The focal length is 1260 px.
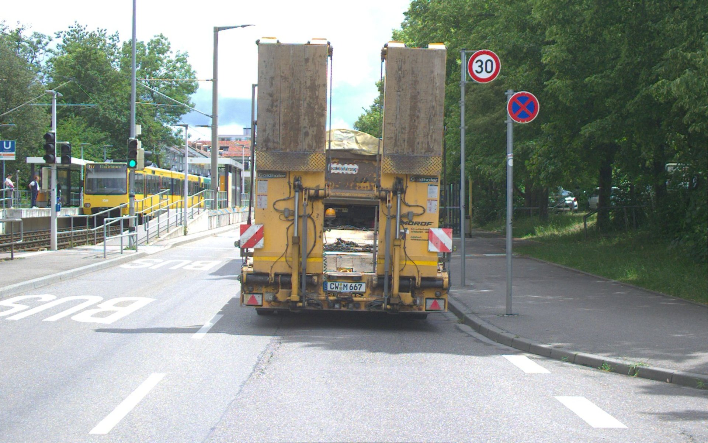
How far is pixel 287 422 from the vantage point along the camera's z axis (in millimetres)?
8944

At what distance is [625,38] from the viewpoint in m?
22.2

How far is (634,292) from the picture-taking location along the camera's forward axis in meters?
21.4

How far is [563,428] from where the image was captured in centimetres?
894

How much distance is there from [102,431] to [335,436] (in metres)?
1.56

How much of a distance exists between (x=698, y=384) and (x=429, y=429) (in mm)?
3219

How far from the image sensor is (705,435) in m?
8.91

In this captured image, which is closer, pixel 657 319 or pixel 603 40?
pixel 657 319

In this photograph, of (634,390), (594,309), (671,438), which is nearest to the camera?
(671,438)

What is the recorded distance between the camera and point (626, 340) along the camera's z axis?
555 inches

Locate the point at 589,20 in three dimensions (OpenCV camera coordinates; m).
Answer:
(3.38, -2.77, 17.96)

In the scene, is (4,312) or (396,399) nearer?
(396,399)

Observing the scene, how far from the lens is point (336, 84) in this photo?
46.5 feet

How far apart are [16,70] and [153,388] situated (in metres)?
64.5

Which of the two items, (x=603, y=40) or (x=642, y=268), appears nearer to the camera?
(x=603, y=40)

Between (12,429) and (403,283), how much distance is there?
6574 millimetres

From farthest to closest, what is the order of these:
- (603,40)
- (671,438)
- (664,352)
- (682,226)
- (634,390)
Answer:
(682,226) > (603,40) > (664,352) > (634,390) > (671,438)

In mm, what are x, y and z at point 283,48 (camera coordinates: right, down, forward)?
(-767, -1874, 14156)

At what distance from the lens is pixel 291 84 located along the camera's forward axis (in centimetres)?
1417

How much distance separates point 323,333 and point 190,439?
699 centimetres

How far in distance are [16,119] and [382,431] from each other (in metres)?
67.0

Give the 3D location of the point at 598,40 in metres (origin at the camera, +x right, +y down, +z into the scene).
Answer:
(3.81, -2.70, 19.49)

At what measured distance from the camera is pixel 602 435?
8830 millimetres
